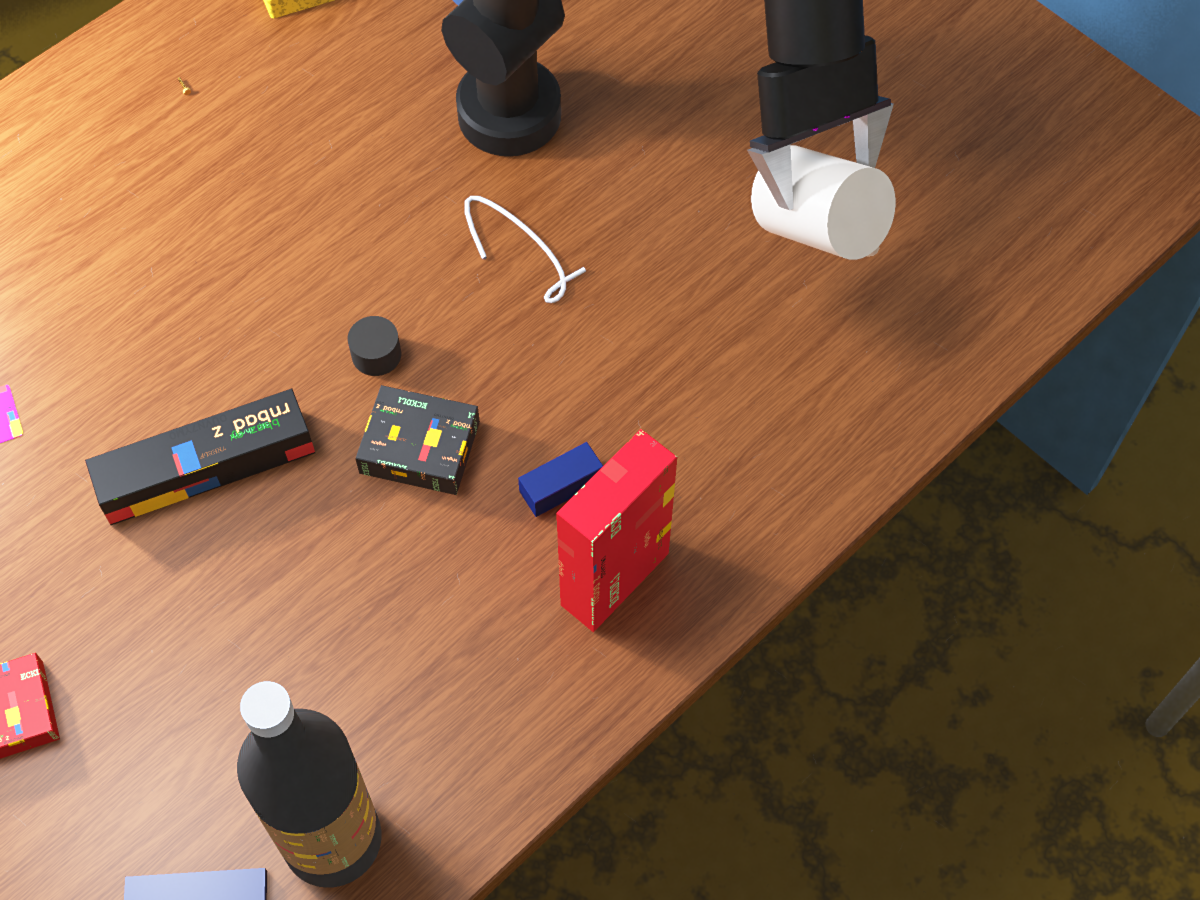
**Question:** Looking at this photo, would you say the mug at <830, 205> is nearer to the camera than the bottle at <306, 789>?
**Answer:** No.

**Question:** What's the as-the-crow-flies distance from the spot at pixel <697, 423> to the cap at <374, 345> (m)? A rough figure will do.
**Answer:** 0.3 metres.

**Question:** how far is it the box at <199, 457> to the mug at <830, 205>
(Unit: m) A rough figure will do.
**Answer:** 0.6 metres.

**Question:** I want to know how far the spot at pixel <12, 670> is from the bottle at <306, 789>. (Unit: m) A rough figure will do.
**Answer:** 0.4 metres.

**Question:** How far would I have to move to get from the spot at pixel <462, 285> to the spot at pixel <223, 741> in a straight line (m)? A rough figure will do.
**Answer:** 0.5 metres.

**Question:** How far off is the spot at pixel <697, 423> from whoever took this picture (m)? A rough figure will do.
**Answer:** 1.5 metres.

**Question:** Find out if the cap at <374, 345> is farther than 0.6 metres from the camera
**Answer:** Yes.

**Question:** In this picture, how far from the camera is the box at <199, 457> (m)? A rough figure will do.
**Answer:** 1.4 metres.

